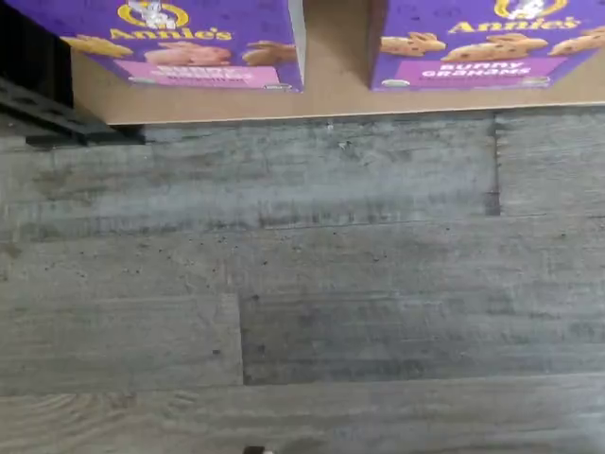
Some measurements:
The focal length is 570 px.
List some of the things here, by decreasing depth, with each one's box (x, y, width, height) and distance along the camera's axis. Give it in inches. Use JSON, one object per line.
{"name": "brown shelf board", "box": [73, 0, 532, 125], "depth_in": 17.8}
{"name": "purple cracker box", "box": [371, 0, 234, 91], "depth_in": 13.2}
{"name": "purple cracker box", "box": [8, 0, 298, 91], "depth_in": 12.9}

